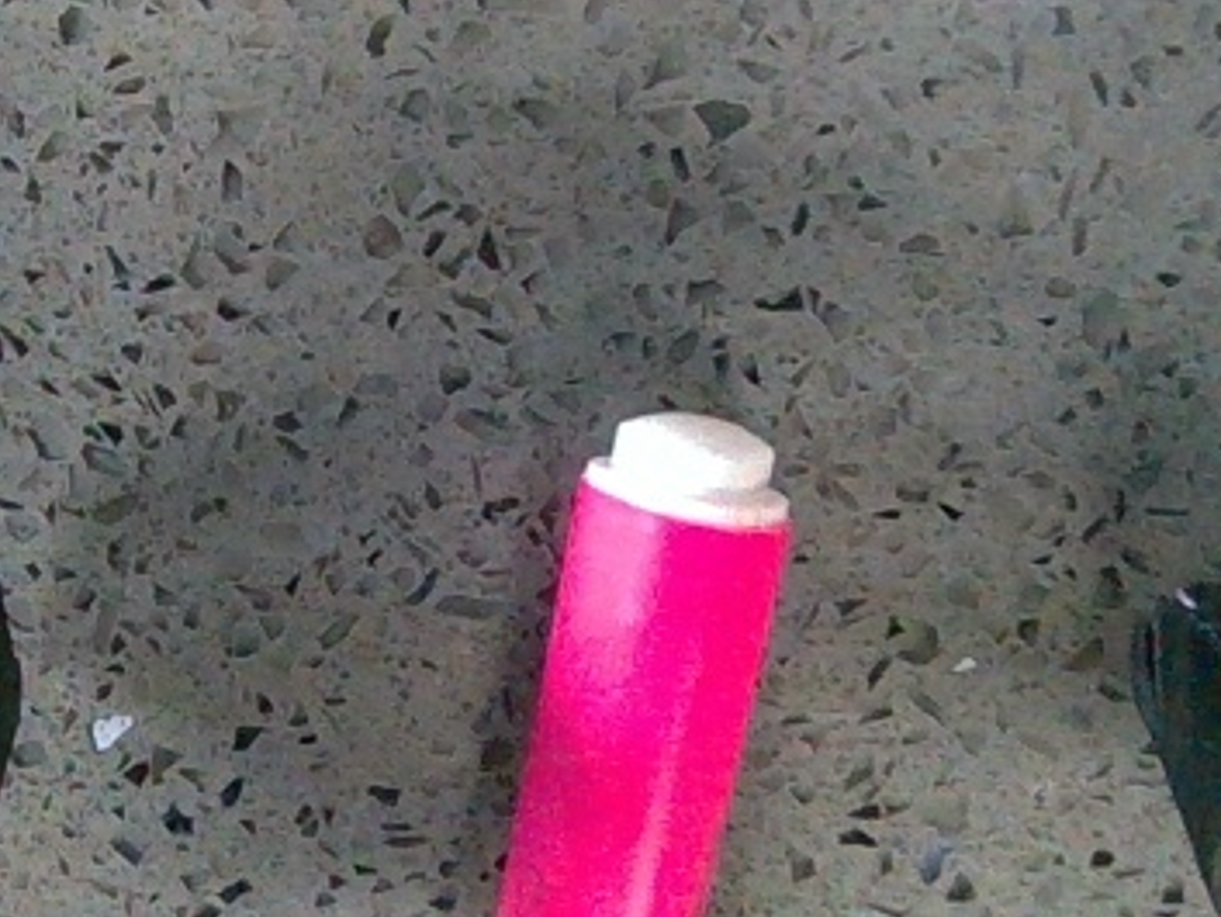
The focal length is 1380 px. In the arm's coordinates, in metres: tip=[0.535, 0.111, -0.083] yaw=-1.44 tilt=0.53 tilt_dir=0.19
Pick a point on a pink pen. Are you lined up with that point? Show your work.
Pink pen: pixel (631, 783)
Where the gripper would land: (548, 623)
Error right in the picture ≈ 0.006 m
Error up in the picture ≈ -0.011 m
Picture right, in the arm's axes = (cos(yaw), sin(yaw)) = (cos(-1.44), sin(-1.44)) = (0.130, -0.991)
Picture up, in the arm's axes = (-sin(yaw), cos(yaw)) = (0.991, 0.130)
Move = error right × picture right + error up × picture up = 0.006 × (0.130, -0.991) + (-0.011) × (0.991, 0.130) = (-0.010, -0.007) m
Target = tip + move = (0.535, 0.111) + (-0.010, -0.007) = (0.525, 0.104) m
Length of the move = √((-0.010)² + (-0.007)²) = 0.012 m
Lined up (within 0.02 m)? 0.012 < 0.02, so yes
